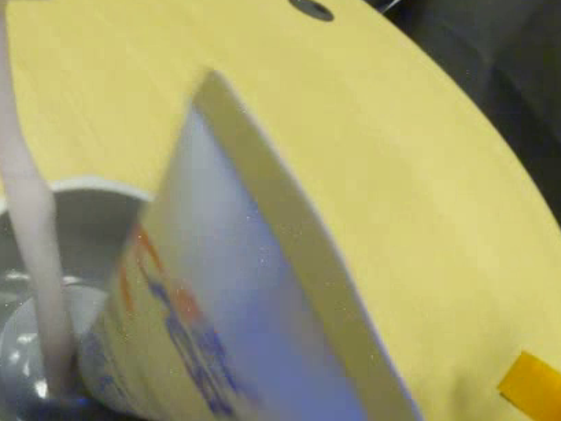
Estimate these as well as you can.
Input: hey which is further back, the surface at (410,243) or the surface at (397,54)
Output: When the surface at (410,243) and the surface at (397,54) are compared by camera distance, the farther is the surface at (397,54).
Input: the surface at (233,7) vs the surface at (398,369), which is further away
Output: Of the surface at (233,7) and the surface at (398,369), the one with the larger depth is the surface at (233,7).
Input: which of the surface at (339,47) and the surface at (173,117) does the camera see from farther away
Output: Depth comparison of the surface at (339,47) and the surface at (173,117): the farther is the surface at (339,47).
Input: Now find how far the surface at (398,369) is from the surface at (372,290). I need it in mm. A rough figure will do.
Output: Measured point to point, the surface at (372,290) and the surface at (398,369) are 58 millimeters apart.
Input: If you measured straight from the surface at (173,117) to the surface at (410,243) with a ruler, what would you get, in mm? A rough figure will do.
Output: The segment joining the surface at (173,117) and the surface at (410,243) has a length of 192 millimeters.
